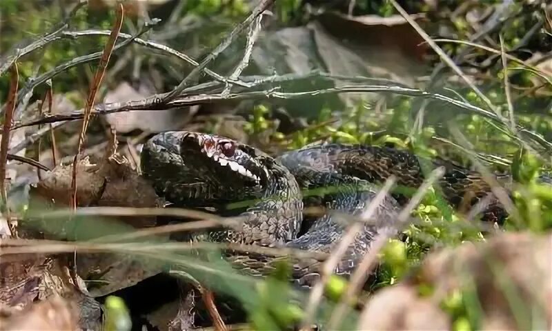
Judging by the image, how wide do you think the dry grass blade at (507, 85) is? Measure in cm. Number only.
=> 0.1
What depth does the camera see the curled dry leaf at (102, 186) at? Measure in cm. Number only.
=> 24.5
Find the distance between the dry grass blade at (507, 85) and the camera. Measure in cm. Number only.
=> 28.2
